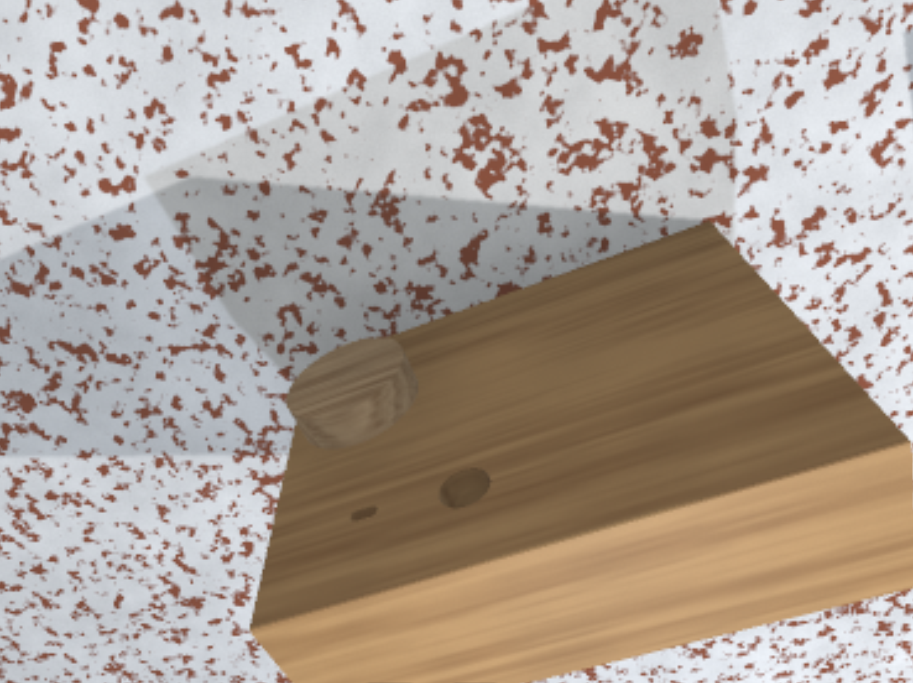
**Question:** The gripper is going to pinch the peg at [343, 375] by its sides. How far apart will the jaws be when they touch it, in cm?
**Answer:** 5.3

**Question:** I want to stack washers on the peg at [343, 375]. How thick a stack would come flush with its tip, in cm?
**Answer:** 1.7

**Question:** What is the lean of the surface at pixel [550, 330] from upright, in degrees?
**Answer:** 0

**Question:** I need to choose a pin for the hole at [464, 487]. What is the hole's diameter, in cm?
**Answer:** 1.8

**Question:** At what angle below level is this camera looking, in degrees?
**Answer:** 60

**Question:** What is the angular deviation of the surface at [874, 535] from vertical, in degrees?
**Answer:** 90

